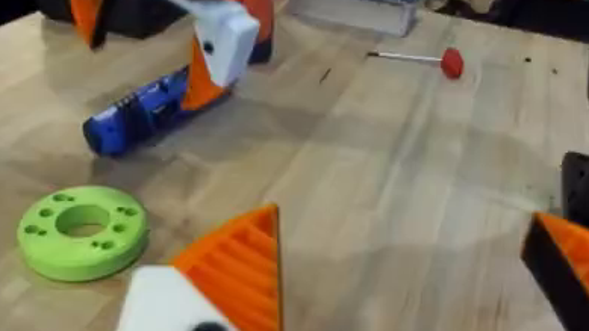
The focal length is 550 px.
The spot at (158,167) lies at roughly 0.49 m from the camera.
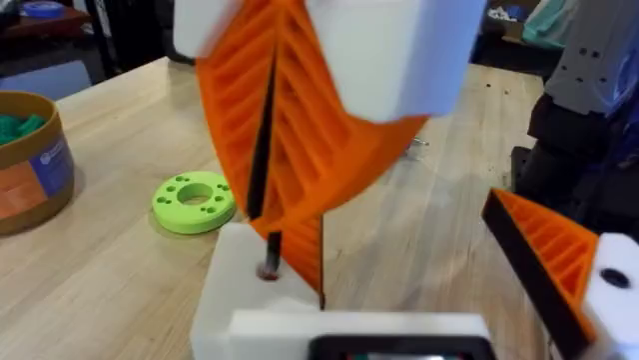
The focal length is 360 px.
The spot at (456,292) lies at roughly 0.34 m from the camera.
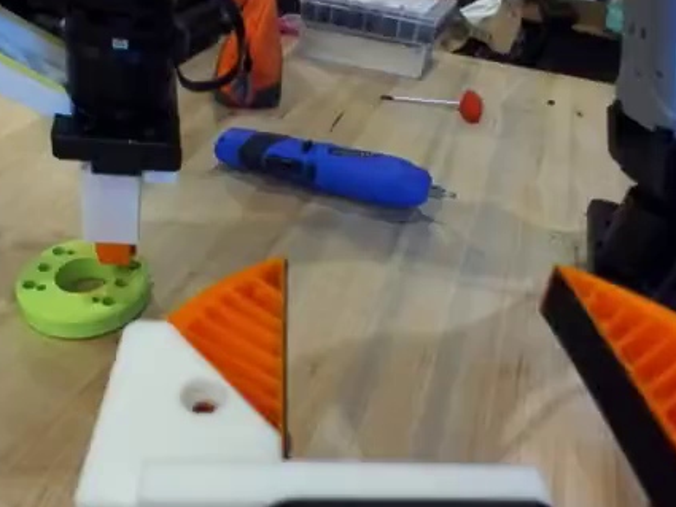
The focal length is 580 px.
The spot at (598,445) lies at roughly 0.36 m from the camera.
